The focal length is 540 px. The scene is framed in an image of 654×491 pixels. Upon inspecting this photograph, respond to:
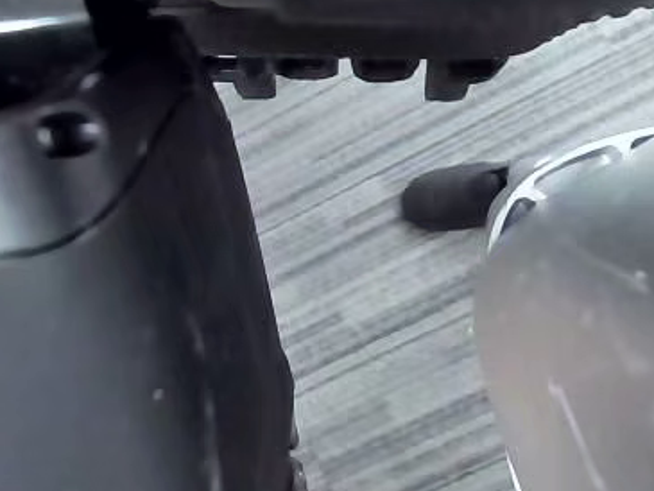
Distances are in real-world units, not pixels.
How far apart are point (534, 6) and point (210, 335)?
0.054m

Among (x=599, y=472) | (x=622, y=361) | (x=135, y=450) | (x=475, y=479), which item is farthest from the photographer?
(x=475, y=479)

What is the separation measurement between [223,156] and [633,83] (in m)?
0.589

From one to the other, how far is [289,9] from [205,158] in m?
0.020

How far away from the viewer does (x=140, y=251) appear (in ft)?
0.173

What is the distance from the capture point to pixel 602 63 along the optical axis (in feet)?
1.807

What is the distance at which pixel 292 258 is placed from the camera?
62.9 centimetres

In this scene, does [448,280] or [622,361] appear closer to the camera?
[622,361]

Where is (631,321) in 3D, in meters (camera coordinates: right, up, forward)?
(0.042, -0.010, 0.079)

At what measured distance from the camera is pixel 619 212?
0.087 m

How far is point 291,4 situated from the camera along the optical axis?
0.058 m

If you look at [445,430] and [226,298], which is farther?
[445,430]

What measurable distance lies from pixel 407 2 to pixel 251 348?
0.049 meters

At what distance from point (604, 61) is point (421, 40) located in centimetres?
57.0

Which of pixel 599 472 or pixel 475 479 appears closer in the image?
pixel 599 472

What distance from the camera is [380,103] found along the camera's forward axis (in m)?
0.607

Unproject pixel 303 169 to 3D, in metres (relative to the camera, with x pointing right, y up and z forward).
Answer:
(-0.028, 0.089, 0.629)

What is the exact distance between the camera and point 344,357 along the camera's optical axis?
1.998ft

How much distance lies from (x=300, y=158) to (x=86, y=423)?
0.591 meters

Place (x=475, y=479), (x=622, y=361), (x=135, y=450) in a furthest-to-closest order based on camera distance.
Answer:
(x=475, y=479), (x=622, y=361), (x=135, y=450)

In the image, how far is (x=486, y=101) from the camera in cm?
57.7

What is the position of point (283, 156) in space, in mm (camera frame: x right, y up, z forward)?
(-51, 105, 636)

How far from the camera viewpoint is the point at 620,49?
0.548 metres
